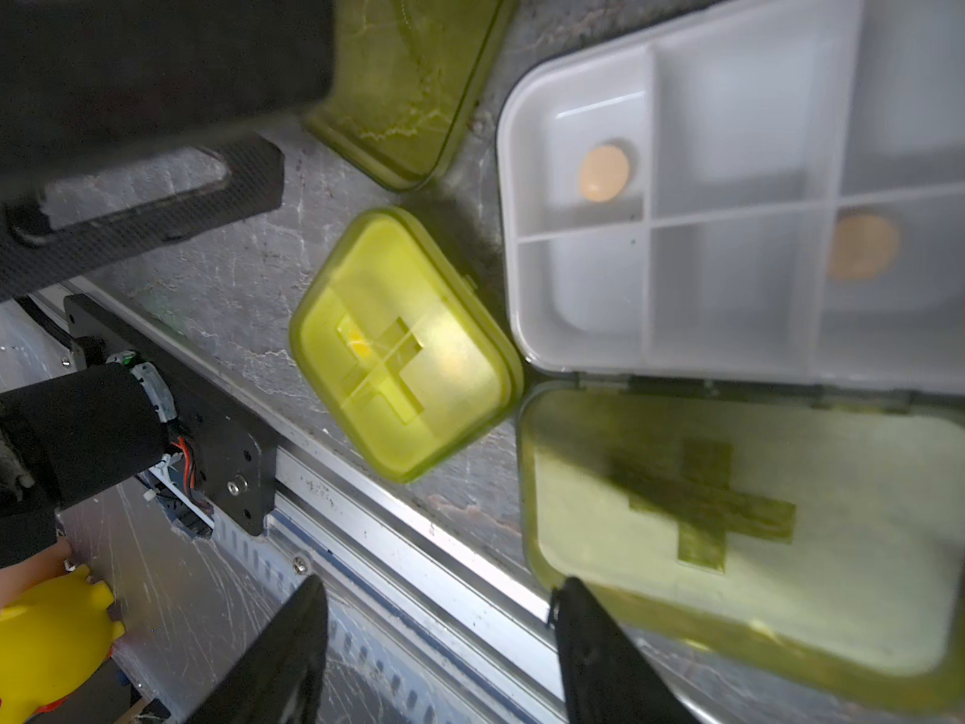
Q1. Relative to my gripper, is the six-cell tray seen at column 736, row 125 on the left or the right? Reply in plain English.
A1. The six-cell tray seen at column 736, row 125 is positioned to the gripper's right.

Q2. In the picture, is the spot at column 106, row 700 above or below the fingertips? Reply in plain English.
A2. The spot at column 106, row 700 appears below the fingertips in the picture.

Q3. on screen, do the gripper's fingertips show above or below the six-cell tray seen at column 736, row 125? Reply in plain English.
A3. In the 2D image, the gripper's fingertips are below the six-cell tray seen at column 736, row 125.

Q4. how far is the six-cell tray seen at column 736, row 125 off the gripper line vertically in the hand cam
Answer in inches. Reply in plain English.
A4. Viewed through the wrist-mounted camera, the six-cell tray seen at column 736, row 125 is displaced vertically from the gripper's boresight by 3.6 inches up.

